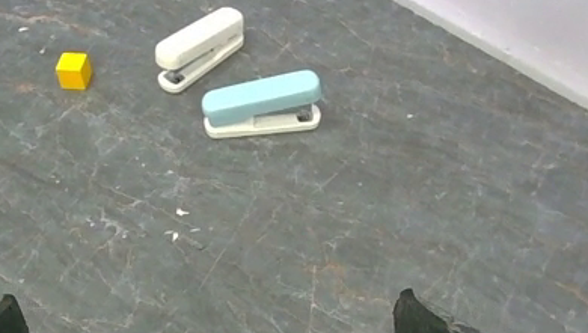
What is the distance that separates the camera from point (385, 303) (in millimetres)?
498

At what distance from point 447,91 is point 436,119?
40 mm

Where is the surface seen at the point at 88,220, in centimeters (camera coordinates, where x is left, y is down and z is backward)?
(17.5, 4.6, -53.5)

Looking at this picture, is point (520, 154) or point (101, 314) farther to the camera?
point (520, 154)

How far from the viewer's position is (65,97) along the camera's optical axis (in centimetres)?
63.1

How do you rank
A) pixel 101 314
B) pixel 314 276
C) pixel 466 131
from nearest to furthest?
1. pixel 101 314
2. pixel 314 276
3. pixel 466 131

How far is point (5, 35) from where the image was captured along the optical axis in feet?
2.26

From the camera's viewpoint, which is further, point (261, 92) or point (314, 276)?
point (261, 92)

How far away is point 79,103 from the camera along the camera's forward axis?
627mm

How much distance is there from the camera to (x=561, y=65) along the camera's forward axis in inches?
26.42

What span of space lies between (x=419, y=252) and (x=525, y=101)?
0.21 m

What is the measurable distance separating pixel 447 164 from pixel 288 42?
21.4 centimetres

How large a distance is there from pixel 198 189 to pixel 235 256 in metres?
0.08

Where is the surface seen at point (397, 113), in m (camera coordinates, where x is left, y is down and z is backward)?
(-0.093, -0.047, -0.631)

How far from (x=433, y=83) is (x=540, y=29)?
116 mm

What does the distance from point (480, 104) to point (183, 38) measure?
0.936ft

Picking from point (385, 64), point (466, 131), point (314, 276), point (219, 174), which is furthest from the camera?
point (385, 64)

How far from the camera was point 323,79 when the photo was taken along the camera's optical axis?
0.66 meters

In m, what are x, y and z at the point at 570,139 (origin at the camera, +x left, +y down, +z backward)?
(-0.243, -0.022, -0.618)

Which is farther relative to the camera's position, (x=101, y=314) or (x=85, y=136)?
(x=85, y=136)

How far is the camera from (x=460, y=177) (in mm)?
584

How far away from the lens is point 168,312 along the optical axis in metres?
0.48

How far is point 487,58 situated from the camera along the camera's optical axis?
68.8cm
